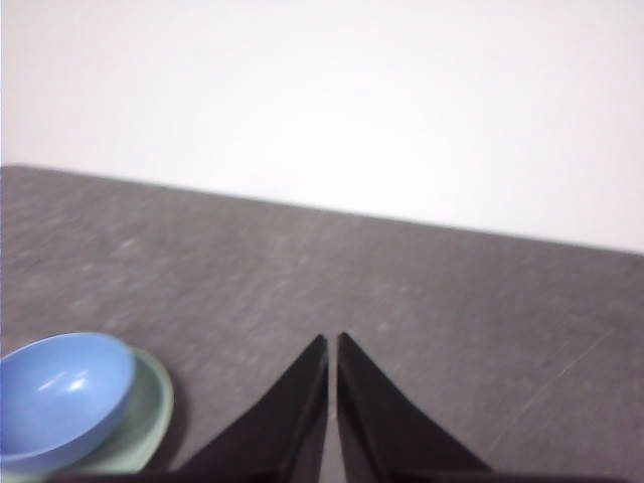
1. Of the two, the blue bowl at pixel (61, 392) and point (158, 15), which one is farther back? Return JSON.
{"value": "point (158, 15)"}
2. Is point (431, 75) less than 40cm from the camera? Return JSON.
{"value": false}
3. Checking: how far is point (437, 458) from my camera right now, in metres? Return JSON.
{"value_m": 0.069}
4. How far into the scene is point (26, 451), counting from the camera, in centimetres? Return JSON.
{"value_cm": 38.8}
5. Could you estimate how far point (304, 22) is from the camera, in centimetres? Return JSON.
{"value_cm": 65.9}
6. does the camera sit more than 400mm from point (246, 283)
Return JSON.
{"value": true}
